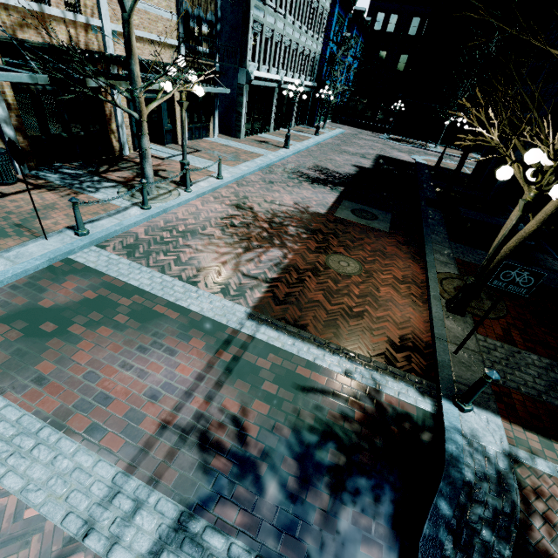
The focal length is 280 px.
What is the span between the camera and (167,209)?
27.7 feet

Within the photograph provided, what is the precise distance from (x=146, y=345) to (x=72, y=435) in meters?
1.46

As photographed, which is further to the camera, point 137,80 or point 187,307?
point 137,80

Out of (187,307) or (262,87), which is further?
(262,87)

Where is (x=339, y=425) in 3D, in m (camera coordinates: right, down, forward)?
(0.86, 2.08, 3.96)

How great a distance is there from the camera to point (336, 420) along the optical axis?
158 inches

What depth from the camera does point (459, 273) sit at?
26.2 ft

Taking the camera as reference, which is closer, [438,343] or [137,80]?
[438,343]

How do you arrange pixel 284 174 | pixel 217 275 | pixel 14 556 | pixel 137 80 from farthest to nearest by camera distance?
pixel 284 174 → pixel 137 80 → pixel 217 275 → pixel 14 556

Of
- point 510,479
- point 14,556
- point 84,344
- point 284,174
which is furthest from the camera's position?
point 284,174

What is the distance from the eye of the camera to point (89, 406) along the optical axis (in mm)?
3629

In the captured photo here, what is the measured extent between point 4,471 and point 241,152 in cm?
1558

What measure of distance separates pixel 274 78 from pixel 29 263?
1988 centimetres

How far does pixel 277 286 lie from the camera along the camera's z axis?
6.37 metres

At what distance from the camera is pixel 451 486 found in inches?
135

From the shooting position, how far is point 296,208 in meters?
10.4

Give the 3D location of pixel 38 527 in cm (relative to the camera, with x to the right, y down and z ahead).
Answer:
(-232, 239, 269)

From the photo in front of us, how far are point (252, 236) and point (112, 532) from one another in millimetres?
6569

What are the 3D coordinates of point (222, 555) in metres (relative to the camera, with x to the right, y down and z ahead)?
(-0.55, 2.70, 2.72)

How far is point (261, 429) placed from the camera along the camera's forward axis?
3.75 m

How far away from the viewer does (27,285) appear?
515 cm

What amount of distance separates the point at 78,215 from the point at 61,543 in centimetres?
587

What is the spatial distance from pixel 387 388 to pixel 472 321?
3.16 m
